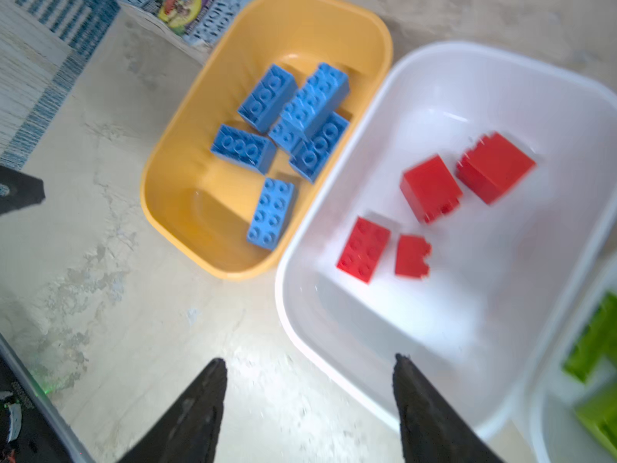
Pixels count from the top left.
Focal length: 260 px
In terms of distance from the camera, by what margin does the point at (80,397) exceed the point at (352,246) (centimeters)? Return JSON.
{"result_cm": 6.7}
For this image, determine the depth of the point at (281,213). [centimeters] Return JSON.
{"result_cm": 25.2}
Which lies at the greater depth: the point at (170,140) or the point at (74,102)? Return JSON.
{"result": "point at (74,102)"}
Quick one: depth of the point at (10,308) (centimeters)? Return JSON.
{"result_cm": 34.8}
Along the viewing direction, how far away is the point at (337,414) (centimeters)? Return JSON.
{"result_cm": 22.9}
